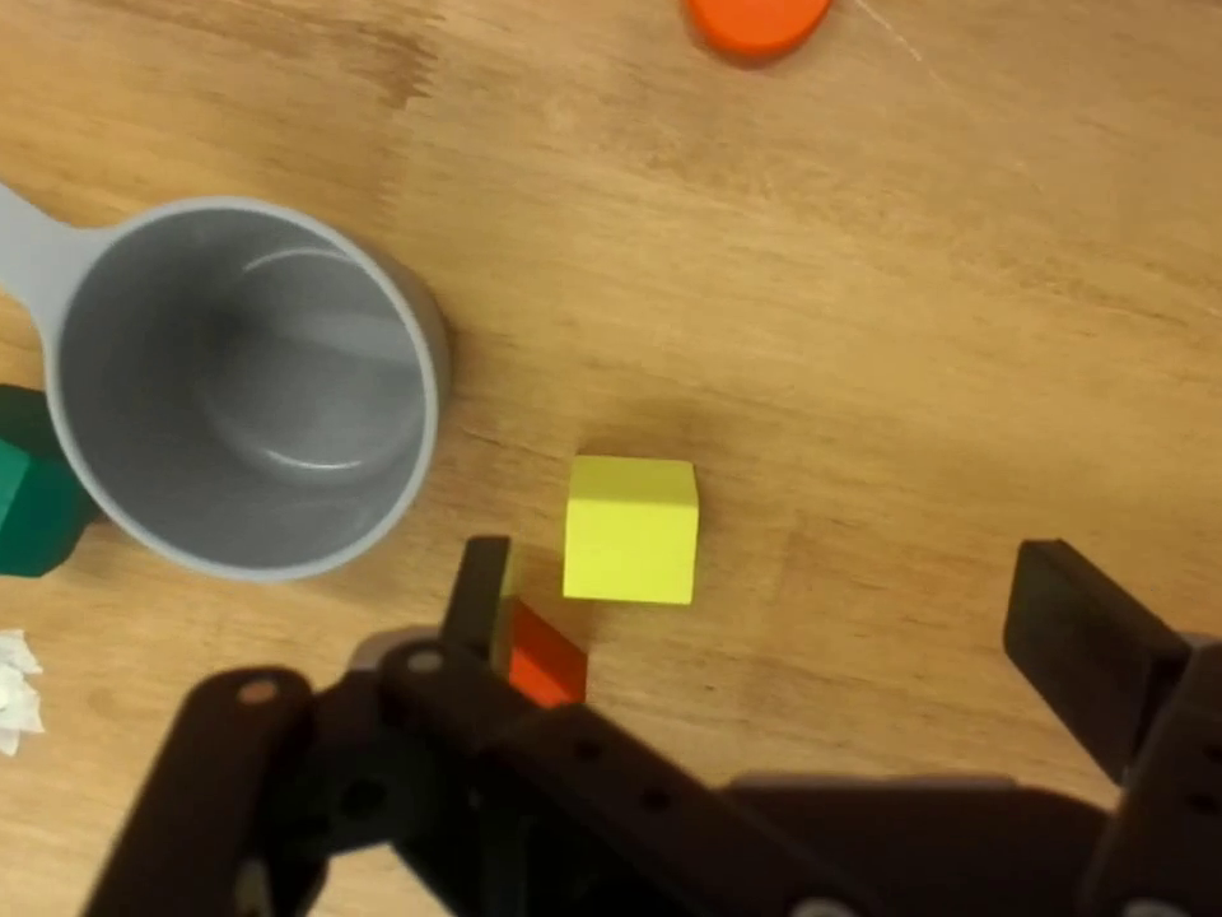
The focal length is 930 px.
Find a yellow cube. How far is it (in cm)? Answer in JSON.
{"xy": [632, 529], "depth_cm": 23.9}
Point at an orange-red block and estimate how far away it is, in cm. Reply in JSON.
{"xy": [547, 661], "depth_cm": 25.8}
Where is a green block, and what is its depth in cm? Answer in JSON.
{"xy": [0, 490], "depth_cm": 23.4}
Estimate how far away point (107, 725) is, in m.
0.292
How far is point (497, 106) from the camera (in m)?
0.243
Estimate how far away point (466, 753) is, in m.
0.096
